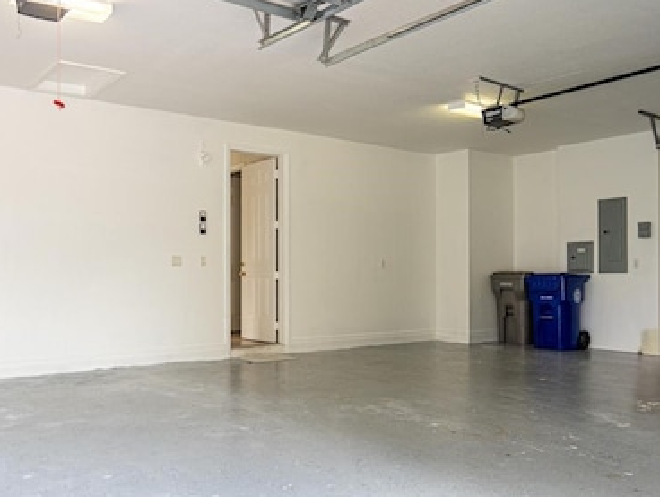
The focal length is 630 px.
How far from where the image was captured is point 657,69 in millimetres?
5713

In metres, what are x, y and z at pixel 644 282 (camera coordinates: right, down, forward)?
(3.92, 0.43, 8.26)

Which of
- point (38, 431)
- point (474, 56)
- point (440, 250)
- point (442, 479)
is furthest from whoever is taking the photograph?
point (440, 250)

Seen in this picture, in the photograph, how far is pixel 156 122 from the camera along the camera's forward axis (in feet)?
22.4

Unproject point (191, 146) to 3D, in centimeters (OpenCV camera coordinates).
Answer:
(-159, -116, 708)

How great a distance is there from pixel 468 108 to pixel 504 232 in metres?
3.41

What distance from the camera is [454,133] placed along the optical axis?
27.0 feet

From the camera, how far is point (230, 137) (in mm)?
7410

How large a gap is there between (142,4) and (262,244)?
14.8 feet

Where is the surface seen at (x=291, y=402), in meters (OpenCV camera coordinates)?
(-0.32, 1.23, 4.99)

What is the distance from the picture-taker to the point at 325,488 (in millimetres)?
3030

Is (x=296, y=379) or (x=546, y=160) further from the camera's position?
(x=546, y=160)

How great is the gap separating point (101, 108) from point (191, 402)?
11.0 feet

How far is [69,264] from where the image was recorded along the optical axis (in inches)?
243

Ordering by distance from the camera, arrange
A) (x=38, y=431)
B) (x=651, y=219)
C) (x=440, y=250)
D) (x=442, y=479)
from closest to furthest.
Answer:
1. (x=442, y=479)
2. (x=38, y=431)
3. (x=651, y=219)
4. (x=440, y=250)

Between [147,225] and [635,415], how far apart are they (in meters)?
4.86

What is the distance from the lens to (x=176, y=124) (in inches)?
275

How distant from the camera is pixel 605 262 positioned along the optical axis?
28.3 feet

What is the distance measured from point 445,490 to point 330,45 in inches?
121

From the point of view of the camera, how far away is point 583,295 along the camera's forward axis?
882 cm

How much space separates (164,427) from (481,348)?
213 inches

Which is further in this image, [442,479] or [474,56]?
[474,56]

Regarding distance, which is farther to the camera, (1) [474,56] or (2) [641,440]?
(1) [474,56]
